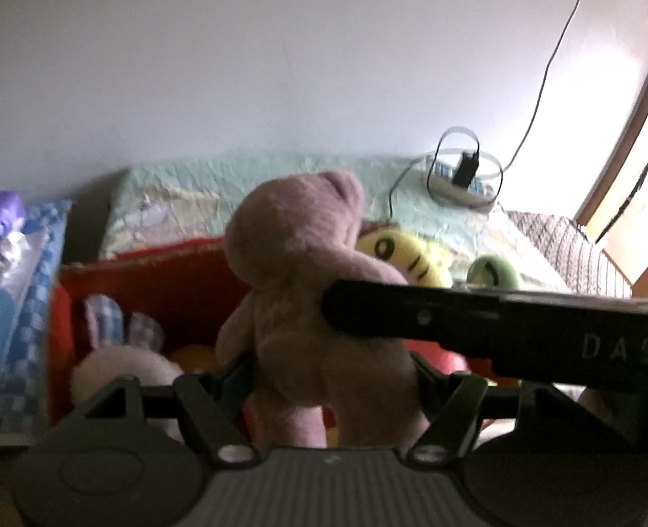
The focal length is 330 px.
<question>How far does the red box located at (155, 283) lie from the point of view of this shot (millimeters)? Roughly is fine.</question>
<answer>225</answer>
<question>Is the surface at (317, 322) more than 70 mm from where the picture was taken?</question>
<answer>yes</answer>
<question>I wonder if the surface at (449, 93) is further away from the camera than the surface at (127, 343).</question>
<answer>yes</answer>
